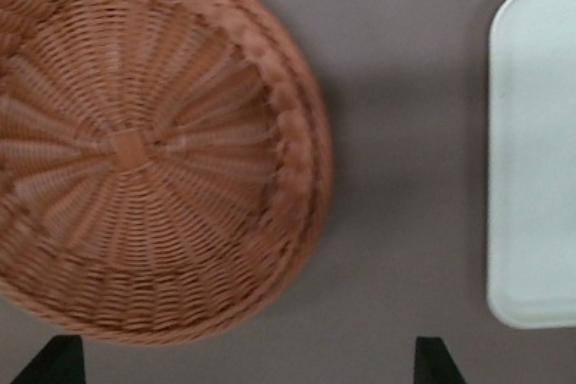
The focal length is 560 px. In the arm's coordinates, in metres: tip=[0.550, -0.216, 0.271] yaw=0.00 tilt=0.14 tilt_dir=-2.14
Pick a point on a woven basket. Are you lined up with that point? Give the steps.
Woven basket: pixel (117, 134)
Going straight down, the gripper lands at: (299, 149)
Offset right in the image ≈ -0.138 m
Offset up in the image ≈ 0.002 m
Image right, in the arm's axes = (cos(yaw), sin(yaw)) = (cos(0.00), sin(0.00)) = (1.000, 0.000)
Image up, in the arm's axes = (-sin(yaw), cos(yaw)) = (0.000, 1.000)
Move = offset right · image right + offset up · image up = -0.138 · (1.000, 0.000) + 0.002 · (0.000, 1.000) = (-0.138, 0.002) m
New position = tip + move = (0.550, -0.216) + (-0.138, 0.002) = (0.412, -0.214) m
Length of the move = √((-0.138)² + 0.002²) = 0.138 m
Lined up (within 0.02 m)? 0.138 ≥ 0.02, so no
